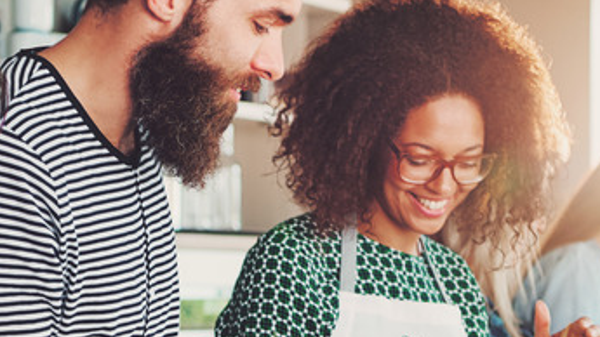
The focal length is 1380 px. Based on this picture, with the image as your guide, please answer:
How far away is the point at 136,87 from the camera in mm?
1627

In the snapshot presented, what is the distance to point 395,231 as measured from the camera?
6.74 ft

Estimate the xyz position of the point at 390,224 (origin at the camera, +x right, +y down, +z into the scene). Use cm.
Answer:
(13, 8, 205)

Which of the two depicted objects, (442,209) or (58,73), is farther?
(442,209)

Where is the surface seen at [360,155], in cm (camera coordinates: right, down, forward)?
(9, -2, 203)

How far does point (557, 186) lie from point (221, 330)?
268 cm

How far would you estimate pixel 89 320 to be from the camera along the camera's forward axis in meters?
1.57

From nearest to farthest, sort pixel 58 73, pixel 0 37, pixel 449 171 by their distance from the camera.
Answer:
pixel 58 73
pixel 449 171
pixel 0 37

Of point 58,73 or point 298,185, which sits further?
point 298,185

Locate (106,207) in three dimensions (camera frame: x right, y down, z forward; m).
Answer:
(-0.23, 0.05, 1.61)

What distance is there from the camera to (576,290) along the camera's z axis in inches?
112

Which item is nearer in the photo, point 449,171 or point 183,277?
point 449,171

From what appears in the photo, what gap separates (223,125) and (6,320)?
0.44 meters

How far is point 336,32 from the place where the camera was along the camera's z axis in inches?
84.8

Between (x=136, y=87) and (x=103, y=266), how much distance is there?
8.4 inches

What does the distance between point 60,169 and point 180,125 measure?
169 mm

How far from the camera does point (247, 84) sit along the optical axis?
1.70m

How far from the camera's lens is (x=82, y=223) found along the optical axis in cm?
157

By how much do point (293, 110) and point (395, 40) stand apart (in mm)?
219

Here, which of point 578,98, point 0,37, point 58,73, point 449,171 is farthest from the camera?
point 578,98

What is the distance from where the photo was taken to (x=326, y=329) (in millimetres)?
1927

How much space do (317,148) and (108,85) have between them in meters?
0.53

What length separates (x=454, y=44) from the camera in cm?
208
